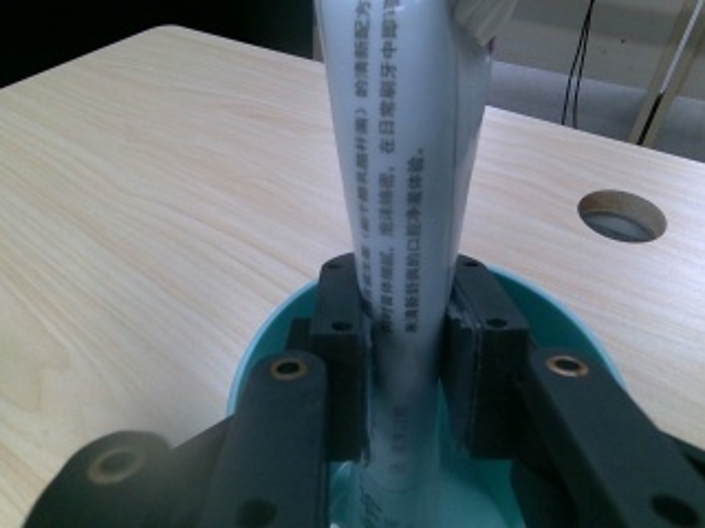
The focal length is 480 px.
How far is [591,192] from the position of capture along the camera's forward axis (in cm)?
30.5

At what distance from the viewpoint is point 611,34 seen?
3.965 ft

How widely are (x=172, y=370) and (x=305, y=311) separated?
14.7 centimetres

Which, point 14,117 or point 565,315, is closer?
point 565,315

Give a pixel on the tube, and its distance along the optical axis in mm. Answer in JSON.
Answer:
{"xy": [415, 199], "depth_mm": 74}

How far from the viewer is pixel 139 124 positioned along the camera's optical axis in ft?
1.340

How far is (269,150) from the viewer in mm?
366

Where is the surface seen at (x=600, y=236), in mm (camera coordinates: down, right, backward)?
(-16, 144, -277)

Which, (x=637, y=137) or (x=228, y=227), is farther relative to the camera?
(x=637, y=137)

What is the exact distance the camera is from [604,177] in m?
0.316

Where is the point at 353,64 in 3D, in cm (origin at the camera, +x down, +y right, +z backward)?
(-2.7, 0.0, -6.5)

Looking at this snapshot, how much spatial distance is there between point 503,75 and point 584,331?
1.526 metres

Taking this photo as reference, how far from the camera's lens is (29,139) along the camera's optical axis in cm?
40.2

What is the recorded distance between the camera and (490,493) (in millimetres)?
176

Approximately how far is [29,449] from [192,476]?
19.4 centimetres

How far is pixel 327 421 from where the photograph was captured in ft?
0.206

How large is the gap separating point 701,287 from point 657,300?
2.7 cm

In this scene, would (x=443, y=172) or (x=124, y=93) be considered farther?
(x=124, y=93)
